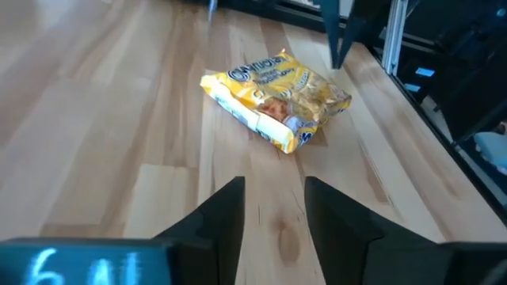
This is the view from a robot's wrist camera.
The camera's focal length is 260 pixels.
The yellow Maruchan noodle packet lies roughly 14.6 cm from the fingertips.
